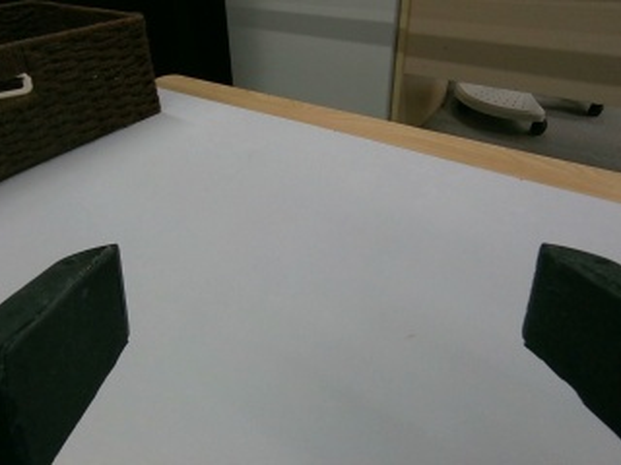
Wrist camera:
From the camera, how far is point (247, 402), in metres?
0.230 m.

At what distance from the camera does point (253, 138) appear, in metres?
0.482 m.

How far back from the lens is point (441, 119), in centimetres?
190.2 cm.

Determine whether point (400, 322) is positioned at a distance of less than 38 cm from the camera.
Yes.

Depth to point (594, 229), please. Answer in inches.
13.3 in.

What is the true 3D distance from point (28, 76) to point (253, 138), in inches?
9.5 in.

